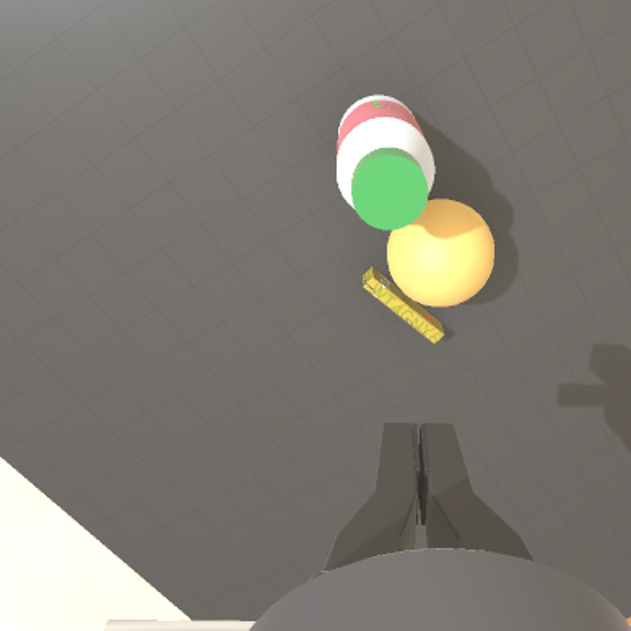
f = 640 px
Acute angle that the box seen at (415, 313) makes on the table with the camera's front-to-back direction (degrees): 55
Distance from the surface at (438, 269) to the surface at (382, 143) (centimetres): 7.8
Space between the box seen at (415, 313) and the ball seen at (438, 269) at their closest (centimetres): 1.1
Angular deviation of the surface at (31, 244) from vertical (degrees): 90
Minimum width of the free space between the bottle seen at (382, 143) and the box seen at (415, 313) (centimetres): 5.2
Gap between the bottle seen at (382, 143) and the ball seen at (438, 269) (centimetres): 1.3
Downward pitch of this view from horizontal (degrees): 62
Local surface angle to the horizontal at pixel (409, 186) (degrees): 0
